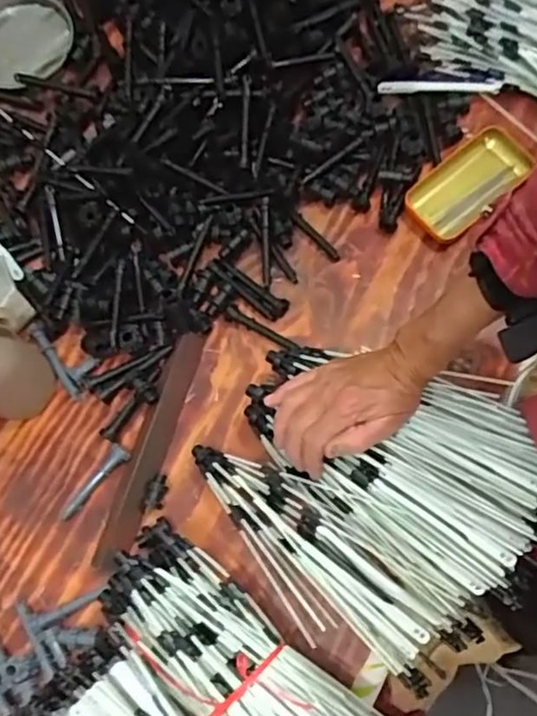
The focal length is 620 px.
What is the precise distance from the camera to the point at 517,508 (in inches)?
21.28

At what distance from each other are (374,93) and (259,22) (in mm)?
162

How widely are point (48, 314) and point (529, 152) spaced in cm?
59.3

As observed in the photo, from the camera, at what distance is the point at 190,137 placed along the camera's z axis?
0.768 meters

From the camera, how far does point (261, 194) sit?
75.2 centimetres

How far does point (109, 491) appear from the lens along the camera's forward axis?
26.33 inches

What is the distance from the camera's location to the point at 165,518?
0.645 meters

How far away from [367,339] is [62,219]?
37.5cm

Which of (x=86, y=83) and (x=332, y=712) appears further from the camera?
(x=86, y=83)

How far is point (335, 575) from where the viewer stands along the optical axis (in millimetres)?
565

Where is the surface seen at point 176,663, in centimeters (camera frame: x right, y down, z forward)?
(-8.1, 26.6, 50.9)

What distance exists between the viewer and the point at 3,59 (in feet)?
2.956

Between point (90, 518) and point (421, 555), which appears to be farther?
point (90, 518)

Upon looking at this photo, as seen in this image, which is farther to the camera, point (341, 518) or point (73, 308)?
point (73, 308)

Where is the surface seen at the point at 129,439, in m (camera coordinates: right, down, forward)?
(-0.152, 0.095, 0.693)

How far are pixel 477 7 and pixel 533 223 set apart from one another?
48.0 centimetres

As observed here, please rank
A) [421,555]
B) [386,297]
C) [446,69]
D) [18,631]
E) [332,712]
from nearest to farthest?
[332,712] → [421,555] → [18,631] → [386,297] → [446,69]

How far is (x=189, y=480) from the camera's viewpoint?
2.173 feet

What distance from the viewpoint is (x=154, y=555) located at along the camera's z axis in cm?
61.9

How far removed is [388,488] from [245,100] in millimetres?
480

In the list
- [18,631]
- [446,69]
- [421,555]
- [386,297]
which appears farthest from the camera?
[446,69]

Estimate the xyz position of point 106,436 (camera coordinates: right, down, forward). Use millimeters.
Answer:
(-176, 91, 691)

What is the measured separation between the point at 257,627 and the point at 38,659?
0.239m
